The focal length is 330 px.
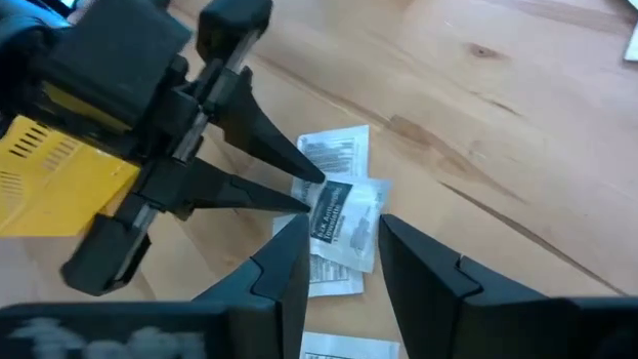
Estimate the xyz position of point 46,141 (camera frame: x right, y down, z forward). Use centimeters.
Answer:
(-25.7, -3.6, 31.4)

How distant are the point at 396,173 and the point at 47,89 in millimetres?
164

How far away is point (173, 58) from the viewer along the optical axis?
0.424 feet

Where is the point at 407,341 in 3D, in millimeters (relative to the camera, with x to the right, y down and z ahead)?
(22, 41, 85)

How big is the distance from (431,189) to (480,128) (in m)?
0.04

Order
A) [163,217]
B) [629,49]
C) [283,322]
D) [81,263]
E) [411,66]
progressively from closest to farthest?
1. [283,322]
2. [81,263]
3. [629,49]
4. [411,66]
5. [163,217]

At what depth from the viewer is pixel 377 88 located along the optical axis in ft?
0.73

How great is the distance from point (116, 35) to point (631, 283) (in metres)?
0.22

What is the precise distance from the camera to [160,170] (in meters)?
0.16

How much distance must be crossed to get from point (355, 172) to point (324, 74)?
8.7 centimetres

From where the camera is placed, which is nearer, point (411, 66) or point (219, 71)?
point (219, 71)

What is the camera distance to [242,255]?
0.708 ft

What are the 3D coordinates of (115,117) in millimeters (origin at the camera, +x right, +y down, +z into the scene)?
(-77, -23, 125)

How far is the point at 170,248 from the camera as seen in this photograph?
0.24 m

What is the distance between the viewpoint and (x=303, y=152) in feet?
0.74

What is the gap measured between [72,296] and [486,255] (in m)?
0.30

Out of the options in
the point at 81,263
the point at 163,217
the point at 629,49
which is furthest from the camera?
the point at 163,217

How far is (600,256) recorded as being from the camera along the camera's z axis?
0.469 ft

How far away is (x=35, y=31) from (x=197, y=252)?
150mm

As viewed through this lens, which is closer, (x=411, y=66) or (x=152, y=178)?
(x=152, y=178)

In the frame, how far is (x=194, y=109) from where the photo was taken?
17.5cm

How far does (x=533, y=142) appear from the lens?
172 millimetres
